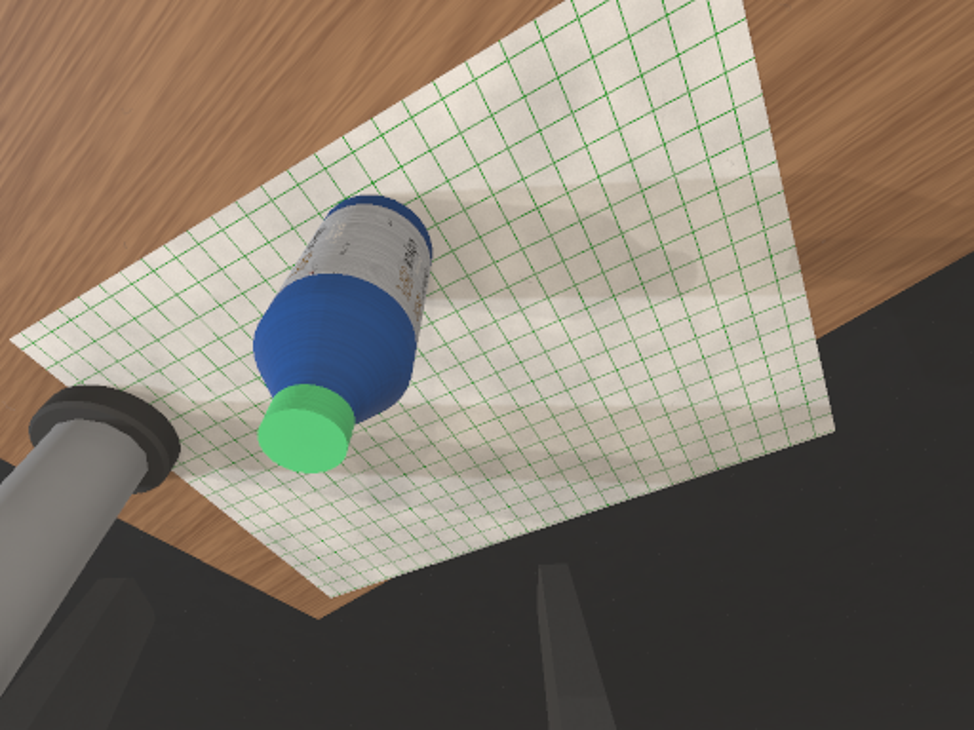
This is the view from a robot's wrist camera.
**Question:** Do you know how far the fingertips are from the spot at column 756, row 261? Measure in centimeters.
**Answer:** 29.2

**Question:** How much more forward travel do the fingers need to be level with the spot at column 653, row 348? Measure in centimeters.
**Answer:** 22.1

**Question:** On which side, left or right, of the fingers is the spot at column 143, row 365?
**Answer:** left

**Question:** find the forward offset of the bottle from the fingertips along the gripper's axis
Measure in centimeters.
**Answer:** 10.2

